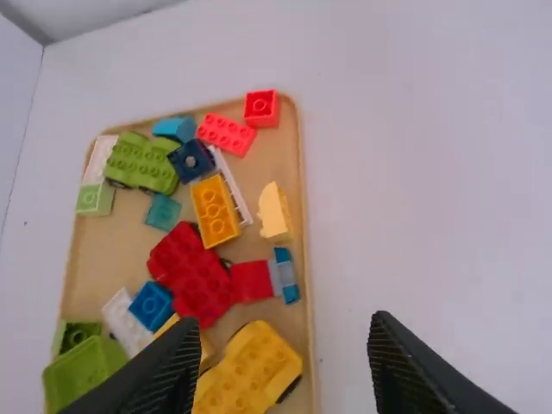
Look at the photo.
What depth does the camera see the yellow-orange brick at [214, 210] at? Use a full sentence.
The depth of the yellow-orange brick at [214, 210] is 12.1 in.
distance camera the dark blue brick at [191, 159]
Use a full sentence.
Measured from the camera, the dark blue brick at [191, 159] is 12.5 in away.
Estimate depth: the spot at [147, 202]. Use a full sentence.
From the lens, the spot at [147, 202] is about 14.5 in away.
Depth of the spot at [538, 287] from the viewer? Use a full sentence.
The camera sees the spot at [538, 287] at a depth of 9.6 in.
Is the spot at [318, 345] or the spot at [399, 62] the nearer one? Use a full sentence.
For the spot at [318, 345] versus the spot at [399, 62], closer to the camera is the spot at [318, 345].
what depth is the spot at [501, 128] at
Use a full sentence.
In this image, the depth of the spot at [501, 128] is roughly 11.3 in.
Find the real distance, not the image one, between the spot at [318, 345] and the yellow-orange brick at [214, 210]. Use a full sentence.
Between the spot at [318, 345] and the yellow-orange brick at [214, 210], the distance is 5.8 in.
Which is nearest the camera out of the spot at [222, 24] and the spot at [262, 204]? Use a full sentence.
Of the spot at [222, 24] and the spot at [262, 204], the one in front from the camera's view is the spot at [262, 204].
